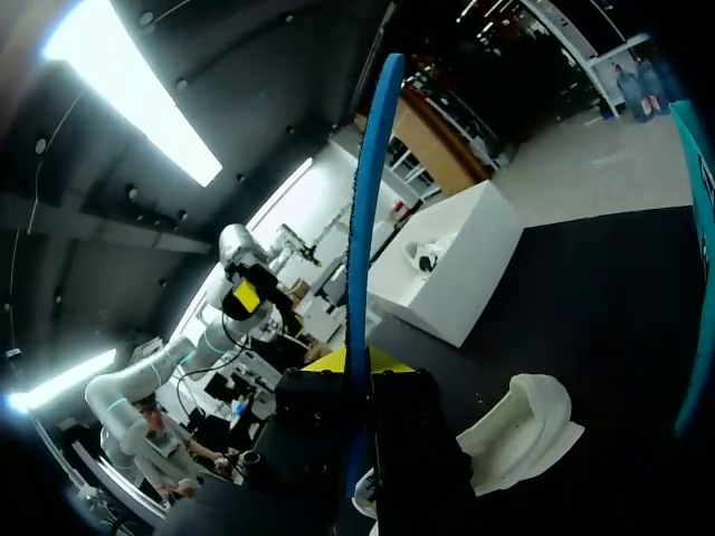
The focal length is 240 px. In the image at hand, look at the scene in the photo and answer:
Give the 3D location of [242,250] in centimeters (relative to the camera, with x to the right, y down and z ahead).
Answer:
(-22.5, -2.5, 42.0)

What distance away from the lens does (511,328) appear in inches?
12.19

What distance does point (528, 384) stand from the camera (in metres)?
0.13

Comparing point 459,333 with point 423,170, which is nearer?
point 459,333

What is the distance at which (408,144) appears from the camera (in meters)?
3.32

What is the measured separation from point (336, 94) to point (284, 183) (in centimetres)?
209.8

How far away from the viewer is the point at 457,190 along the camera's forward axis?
10.515 feet

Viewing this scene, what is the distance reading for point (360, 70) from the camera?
3.15 m

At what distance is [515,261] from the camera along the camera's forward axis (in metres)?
0.40

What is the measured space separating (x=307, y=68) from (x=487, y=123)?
2.99 metres

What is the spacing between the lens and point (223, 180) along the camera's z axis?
3644 mm

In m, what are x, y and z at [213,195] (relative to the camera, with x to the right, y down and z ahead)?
(-2.702, -1.253, 3.678)

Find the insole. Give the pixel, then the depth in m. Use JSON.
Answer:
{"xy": [360, 257], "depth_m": 0.084}

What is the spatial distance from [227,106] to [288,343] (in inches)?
160.13

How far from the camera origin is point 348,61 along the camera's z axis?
9.219 ft

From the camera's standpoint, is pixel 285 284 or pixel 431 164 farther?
pixel 285 284

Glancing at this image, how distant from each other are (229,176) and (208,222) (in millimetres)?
1065

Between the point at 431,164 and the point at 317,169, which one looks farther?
the point at 317,169
